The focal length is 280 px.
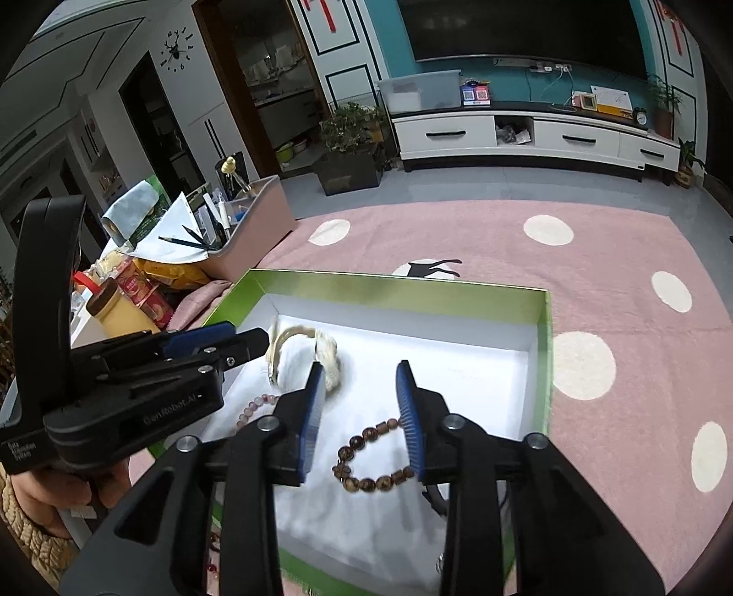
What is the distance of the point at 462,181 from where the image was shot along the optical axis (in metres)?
1.420

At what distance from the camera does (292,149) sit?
115.12 inches

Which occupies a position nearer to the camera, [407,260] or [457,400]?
[457,400]

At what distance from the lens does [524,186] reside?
1.237m

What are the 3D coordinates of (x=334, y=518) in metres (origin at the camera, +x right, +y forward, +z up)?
(-0.020, 0.153, -0.155)

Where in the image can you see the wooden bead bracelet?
(371, 458)

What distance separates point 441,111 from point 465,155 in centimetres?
30.4

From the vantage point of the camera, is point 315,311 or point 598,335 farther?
point 315,311

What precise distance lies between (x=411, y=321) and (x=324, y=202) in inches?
63.00

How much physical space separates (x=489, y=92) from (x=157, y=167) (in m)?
3.835

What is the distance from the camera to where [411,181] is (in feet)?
5.150

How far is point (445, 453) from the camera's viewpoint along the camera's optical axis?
0.229 ft

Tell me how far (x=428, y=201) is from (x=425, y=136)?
46.6 centimetres

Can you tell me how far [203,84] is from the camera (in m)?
1.717

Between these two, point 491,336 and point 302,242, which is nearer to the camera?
point 491,336

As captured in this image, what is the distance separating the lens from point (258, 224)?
41.8 cm

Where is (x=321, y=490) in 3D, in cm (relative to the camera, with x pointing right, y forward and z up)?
(-3.0, 17.2, -14.2)

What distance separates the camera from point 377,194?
61.51 inches
